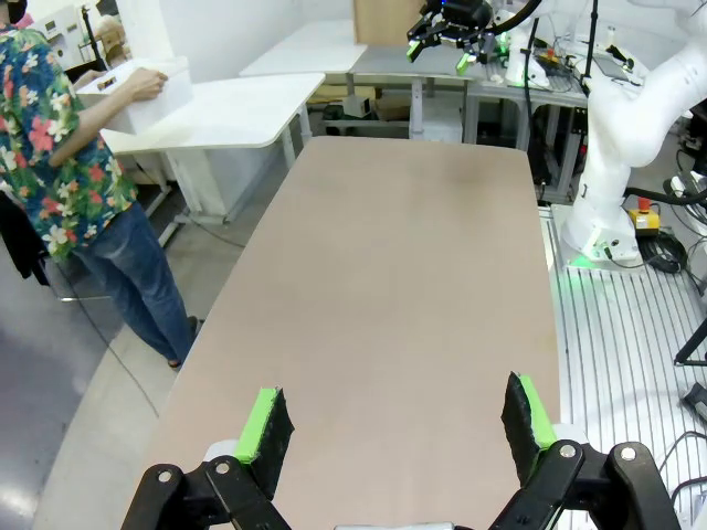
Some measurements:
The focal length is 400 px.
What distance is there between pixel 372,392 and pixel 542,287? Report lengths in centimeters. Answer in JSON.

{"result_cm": 36.3}

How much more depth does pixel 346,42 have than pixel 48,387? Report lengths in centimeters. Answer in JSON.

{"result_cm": 60.4}

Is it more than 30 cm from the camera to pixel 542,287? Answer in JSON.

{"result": true}

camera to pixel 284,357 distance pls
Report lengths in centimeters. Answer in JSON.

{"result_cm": 62.0}

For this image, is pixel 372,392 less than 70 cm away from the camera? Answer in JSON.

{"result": true}

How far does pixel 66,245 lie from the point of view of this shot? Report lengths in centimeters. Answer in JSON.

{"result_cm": 93.3}

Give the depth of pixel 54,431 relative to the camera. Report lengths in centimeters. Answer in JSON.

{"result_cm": 141.5}

